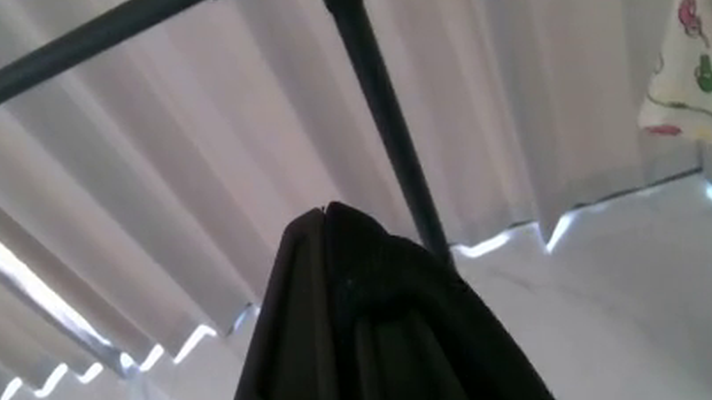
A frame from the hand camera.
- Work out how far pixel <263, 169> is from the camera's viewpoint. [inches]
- About 49.2 in
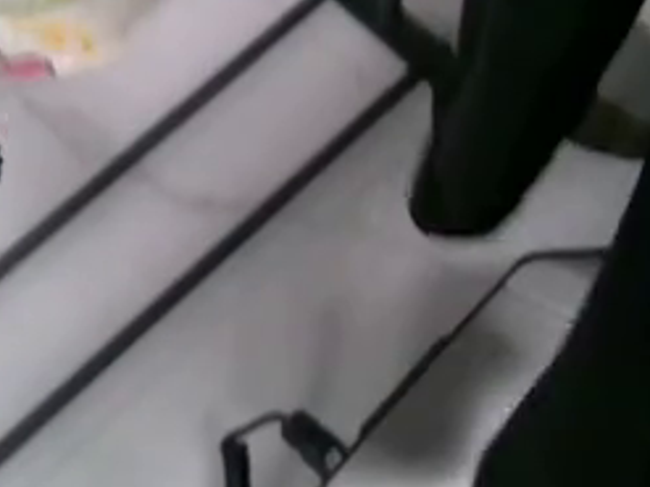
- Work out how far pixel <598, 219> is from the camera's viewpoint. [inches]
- About 34.5 in
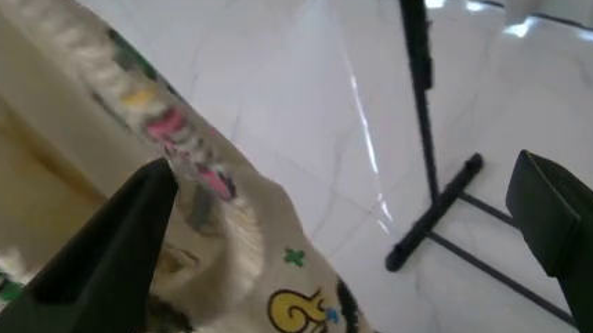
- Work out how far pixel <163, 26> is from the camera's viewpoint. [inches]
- About 83.0 in
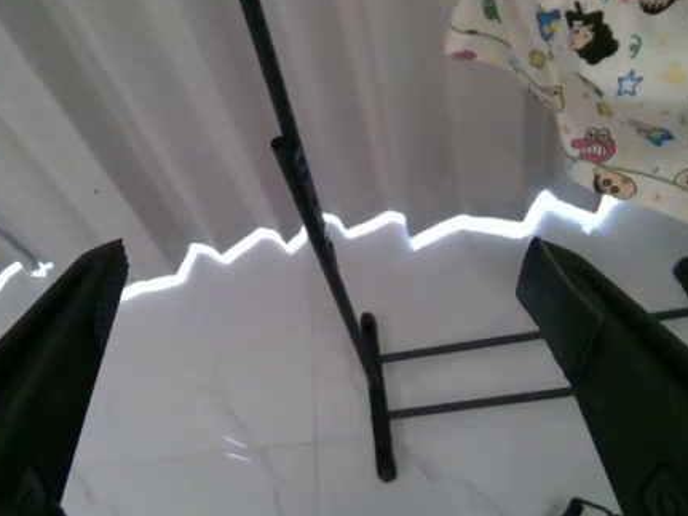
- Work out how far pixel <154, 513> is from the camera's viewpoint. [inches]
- About 43.3 in
